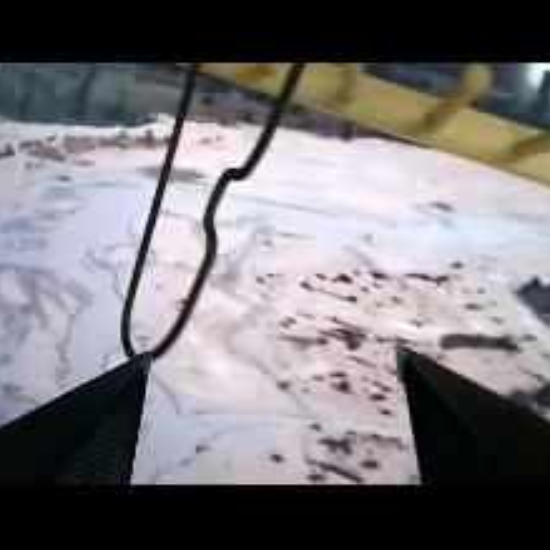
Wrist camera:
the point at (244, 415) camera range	30 centimetres
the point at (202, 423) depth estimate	30 centimetres
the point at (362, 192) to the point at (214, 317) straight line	9 centimetres
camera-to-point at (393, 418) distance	29 centimetres
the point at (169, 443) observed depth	30 centimetres
